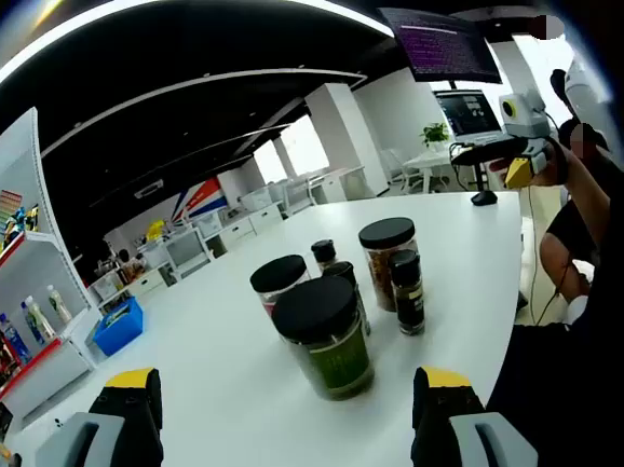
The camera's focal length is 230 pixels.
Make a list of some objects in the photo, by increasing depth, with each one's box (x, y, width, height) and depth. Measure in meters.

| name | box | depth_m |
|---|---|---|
| jar with black lid | [272, 276, 102, 123] | 0.185 |
| jar with black lid | [390, 250, 34, 84] | 0.229 |
| jar with black lid | [323, 261, 48, 74] | 0.273 |
| jar with black lid | [358, 218, 60, 94] | 0.277 |
| jar with black lid | [249, 255, 61, 61] | 0.310 |
| jar with black lid | [311, 239, 26, 33] | 0.377 |
| blue plastic bin | [94, 298, 50, 58] | 0.616 |
| green potted plant | [420, 123, 29, 27] | 1.968 |
| white cabinet | [127, 270, 38, 27] | 2.094 |
| white cabinet | [219, 218, 37, 32] | 2.546 |
| white cabinet | [249, 204, 34, 30] | 2.720 |
| white cabinet | [321, 177, 26, 26] | 3.168 |

